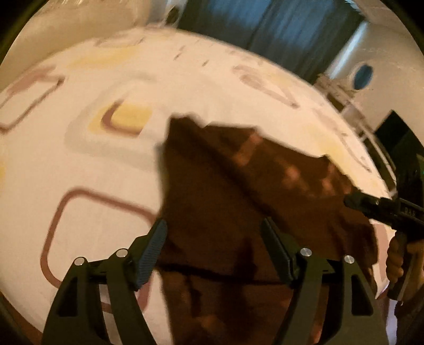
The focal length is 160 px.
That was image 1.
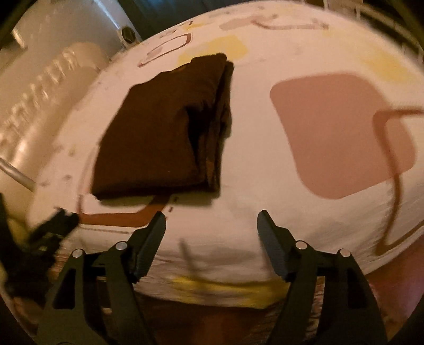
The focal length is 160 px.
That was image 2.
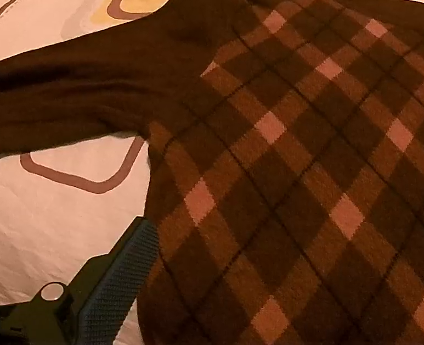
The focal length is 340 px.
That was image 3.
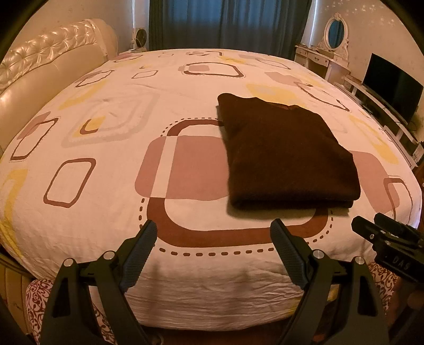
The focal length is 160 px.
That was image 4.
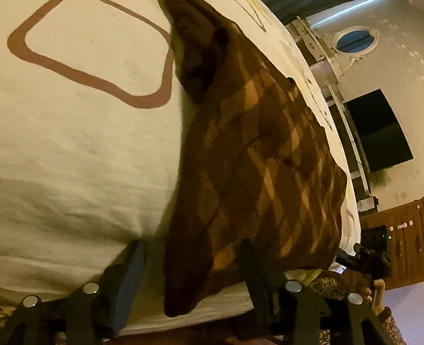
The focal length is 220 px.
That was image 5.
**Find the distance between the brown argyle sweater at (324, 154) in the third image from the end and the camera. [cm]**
Its depth is about 20.2cm.

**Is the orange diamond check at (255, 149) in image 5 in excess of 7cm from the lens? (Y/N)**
Y

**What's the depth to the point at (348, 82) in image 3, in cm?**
Its depth is about 22.9cm.

